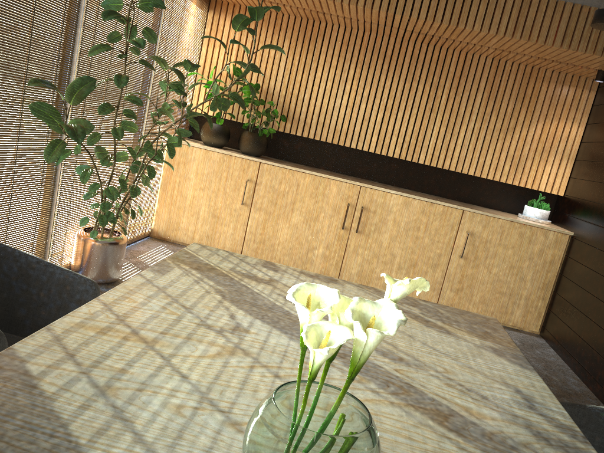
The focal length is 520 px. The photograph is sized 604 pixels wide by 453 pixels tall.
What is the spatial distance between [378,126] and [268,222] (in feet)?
6.09

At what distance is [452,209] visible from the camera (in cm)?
609

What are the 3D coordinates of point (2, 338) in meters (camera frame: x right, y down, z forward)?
(-1.03, 0.39, 1.80)

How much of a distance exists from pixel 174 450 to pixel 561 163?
6.41 meters

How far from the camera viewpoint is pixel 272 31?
21.7 ft

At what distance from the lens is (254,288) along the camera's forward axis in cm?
253

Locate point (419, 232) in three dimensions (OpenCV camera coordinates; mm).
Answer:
(1389, 66, 6173)

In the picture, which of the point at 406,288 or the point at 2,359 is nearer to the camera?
the point at 406,288

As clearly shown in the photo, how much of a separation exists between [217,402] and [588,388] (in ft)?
15.0

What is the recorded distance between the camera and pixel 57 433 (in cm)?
119

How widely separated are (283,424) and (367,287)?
2.03 meters

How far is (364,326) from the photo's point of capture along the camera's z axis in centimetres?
106

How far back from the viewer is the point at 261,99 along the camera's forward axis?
6.57m

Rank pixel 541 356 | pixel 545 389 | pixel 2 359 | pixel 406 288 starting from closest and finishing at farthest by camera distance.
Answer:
pixel 406 288 < pixel 2 359 < pixel 545 389 < pixel 541 356

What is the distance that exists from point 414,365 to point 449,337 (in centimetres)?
49

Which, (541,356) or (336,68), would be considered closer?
(541,356)

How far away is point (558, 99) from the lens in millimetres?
6373

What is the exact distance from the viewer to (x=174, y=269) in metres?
2.54

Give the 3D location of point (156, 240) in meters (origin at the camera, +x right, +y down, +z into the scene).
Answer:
(-1.81, 0.17, 6.52)

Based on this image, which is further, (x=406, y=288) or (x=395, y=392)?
(x=395, y=392)

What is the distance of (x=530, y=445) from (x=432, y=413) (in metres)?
0.31

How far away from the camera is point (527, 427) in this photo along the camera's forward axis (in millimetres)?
1746

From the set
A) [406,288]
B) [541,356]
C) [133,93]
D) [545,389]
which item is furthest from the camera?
[541,356]
